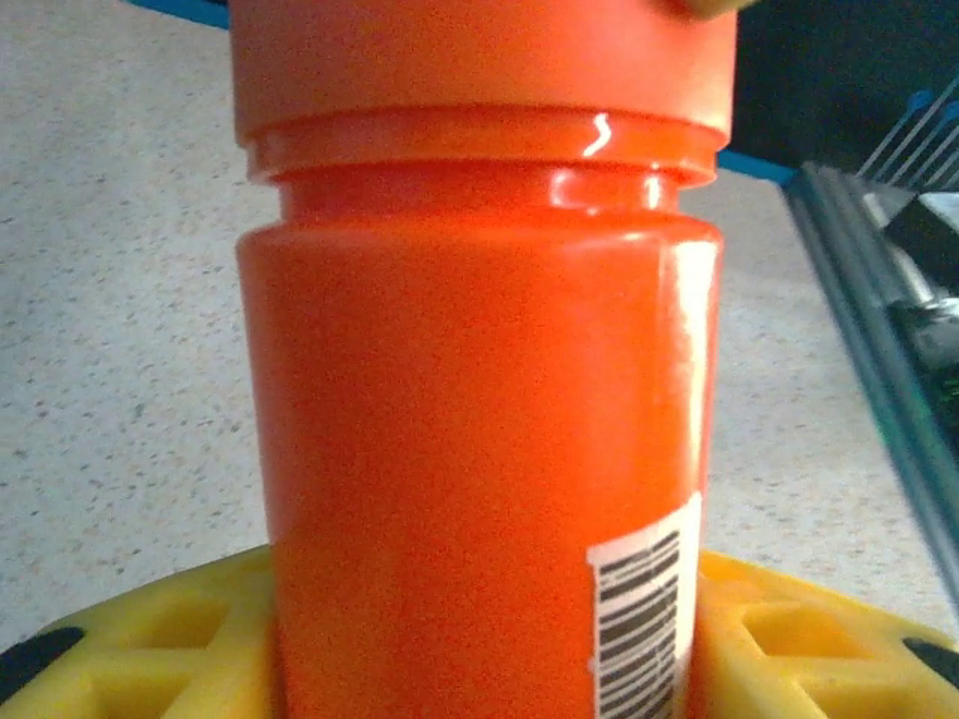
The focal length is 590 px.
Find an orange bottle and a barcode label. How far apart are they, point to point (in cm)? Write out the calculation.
Orange bottle: at (481, 283), depth ≈ 4.7 cm
Barcode label: at (645, 569), depth ≈ 5.5 cm
Gap in the image plane ≈ 3.0 cm
Depth gap = 5.5 - 4.7 = 0.8 cm
Total distance = sqrt(gap in the image plane^2 + depth gap^2) = sqrt(3.0^2 + 0.8^2) = 3.1 cm
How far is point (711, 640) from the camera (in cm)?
6.1
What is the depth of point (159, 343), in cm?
29.7
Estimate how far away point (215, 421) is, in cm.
27.6
